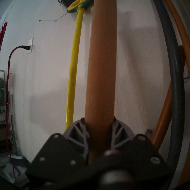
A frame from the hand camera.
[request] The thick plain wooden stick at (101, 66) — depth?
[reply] That's 8.8 cm.
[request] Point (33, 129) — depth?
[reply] That's 62.3 cm.
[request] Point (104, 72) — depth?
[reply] That's 8.8 cm.
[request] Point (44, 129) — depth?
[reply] That's 55.4 cm.
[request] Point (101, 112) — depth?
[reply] That's 8.8 cm.
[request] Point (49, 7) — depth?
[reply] That's 51.2 cm.
